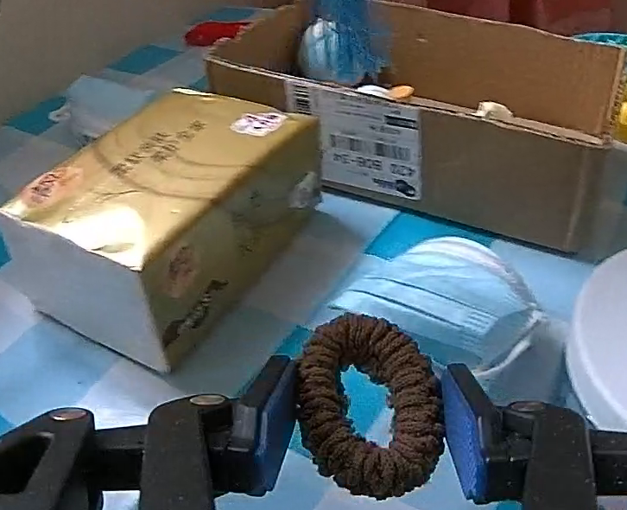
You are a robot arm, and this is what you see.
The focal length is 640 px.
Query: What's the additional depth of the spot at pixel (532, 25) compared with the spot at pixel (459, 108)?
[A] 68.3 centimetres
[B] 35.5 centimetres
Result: B
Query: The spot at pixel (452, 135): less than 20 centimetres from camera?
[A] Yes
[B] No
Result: B
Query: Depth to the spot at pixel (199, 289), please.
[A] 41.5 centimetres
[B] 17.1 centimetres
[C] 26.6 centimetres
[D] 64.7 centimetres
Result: C
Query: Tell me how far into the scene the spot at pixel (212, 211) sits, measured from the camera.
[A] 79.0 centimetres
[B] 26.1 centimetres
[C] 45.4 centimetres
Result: B
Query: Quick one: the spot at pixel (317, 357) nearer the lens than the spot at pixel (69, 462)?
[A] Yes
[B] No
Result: B
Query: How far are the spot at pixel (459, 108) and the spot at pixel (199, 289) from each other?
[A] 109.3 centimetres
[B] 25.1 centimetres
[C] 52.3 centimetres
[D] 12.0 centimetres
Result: B
